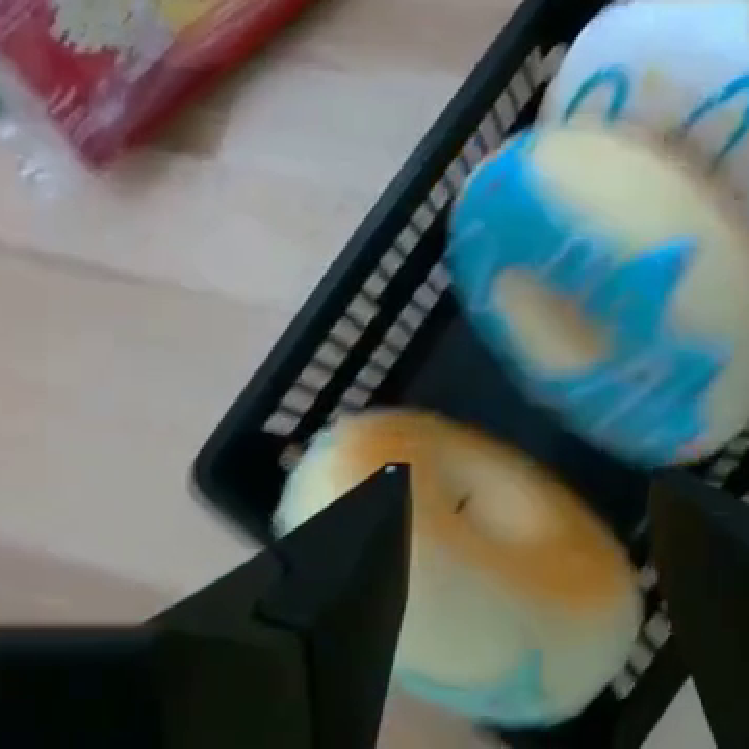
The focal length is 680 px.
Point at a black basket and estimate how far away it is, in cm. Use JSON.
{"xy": [323, 375], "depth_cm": 17.2}
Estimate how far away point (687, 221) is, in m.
0.127
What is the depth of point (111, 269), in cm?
23.1
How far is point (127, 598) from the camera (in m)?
0.215
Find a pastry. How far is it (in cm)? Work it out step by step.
Location: (489, 529)
Edges: (324, 429), (594, 698)
Size in pixels = √((594 − 324)² + (698 − 429)²) = 381 px
Real size ≈ 7.7 cm
Depth = focal length × real size / size in pixels = 680 × 7.7 / 381 = 13.7 cm
